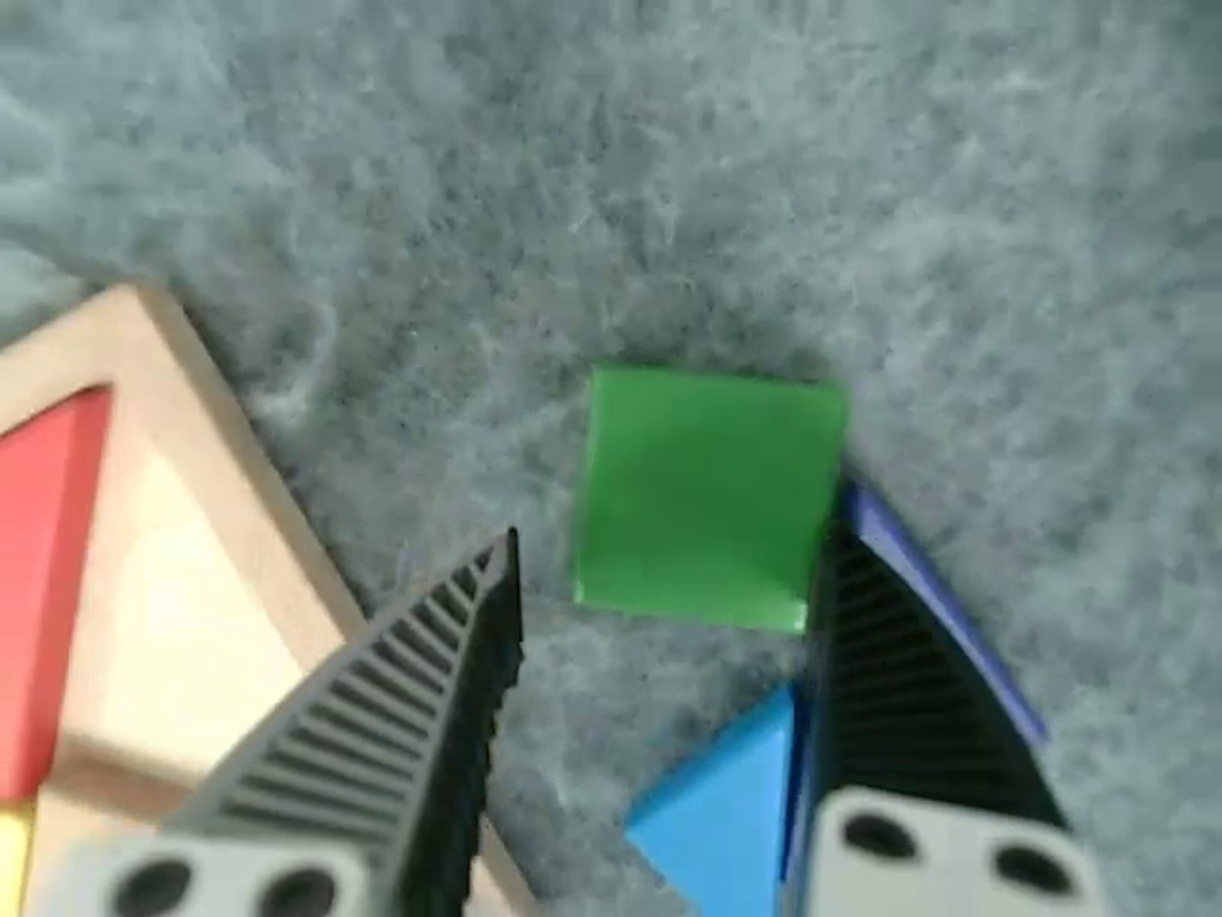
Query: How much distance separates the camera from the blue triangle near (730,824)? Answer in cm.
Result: Roughly 13.2 cm from the viewpoint.
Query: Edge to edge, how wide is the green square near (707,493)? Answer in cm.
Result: I'd say 3.4 cm.
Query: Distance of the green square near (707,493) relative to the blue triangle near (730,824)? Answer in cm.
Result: About 5.2 cm apart.
